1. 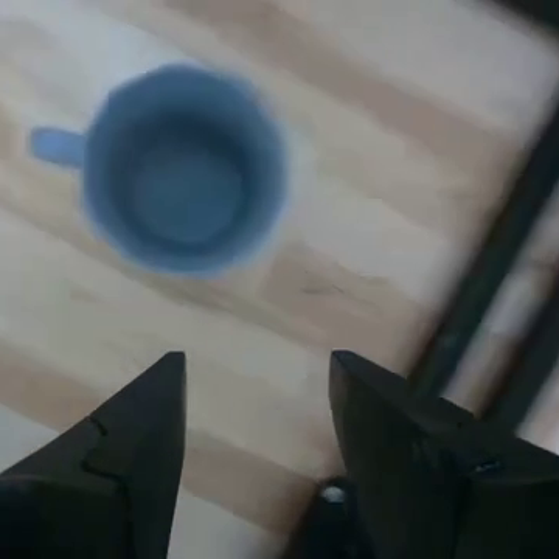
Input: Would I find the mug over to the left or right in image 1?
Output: left
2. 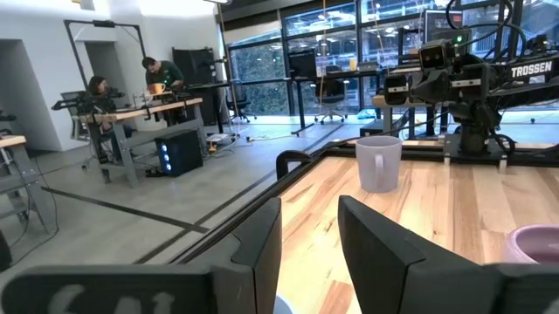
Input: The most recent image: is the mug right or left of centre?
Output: right
